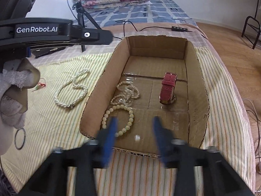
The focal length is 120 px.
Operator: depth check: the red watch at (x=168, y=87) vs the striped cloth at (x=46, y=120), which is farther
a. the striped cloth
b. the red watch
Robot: a. the striped cloth
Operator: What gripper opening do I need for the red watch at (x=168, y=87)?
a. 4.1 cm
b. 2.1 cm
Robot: b. 2.1 cm
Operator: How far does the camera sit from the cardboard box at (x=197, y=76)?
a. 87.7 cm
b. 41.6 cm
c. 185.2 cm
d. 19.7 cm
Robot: d. 19.7 cm
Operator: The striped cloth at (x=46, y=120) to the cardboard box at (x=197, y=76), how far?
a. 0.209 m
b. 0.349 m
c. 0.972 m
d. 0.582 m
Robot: b. 0.349 m
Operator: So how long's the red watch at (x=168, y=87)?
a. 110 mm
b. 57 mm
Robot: b. 57 mm
